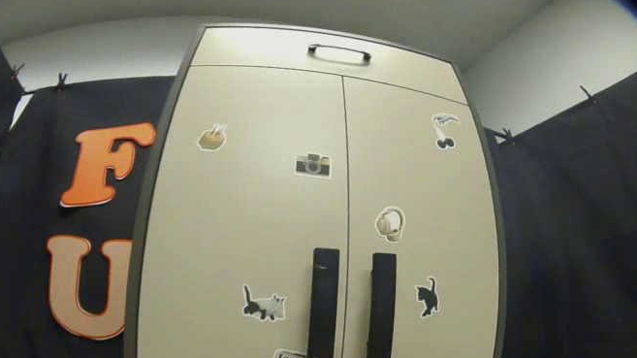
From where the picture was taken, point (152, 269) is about 328mm away.
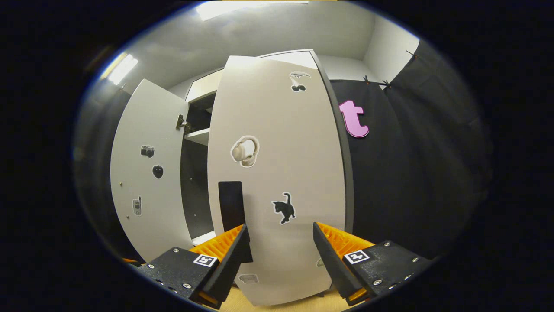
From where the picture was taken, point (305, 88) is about 295mm away.
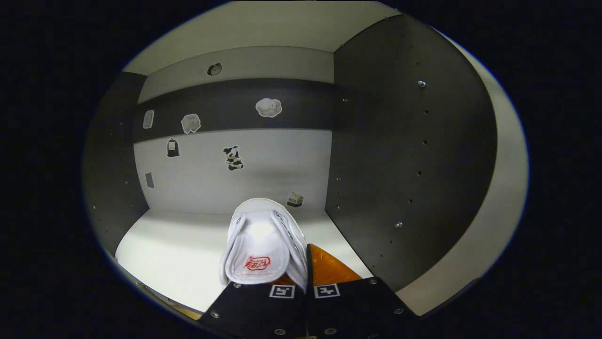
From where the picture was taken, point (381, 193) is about 168mm away.
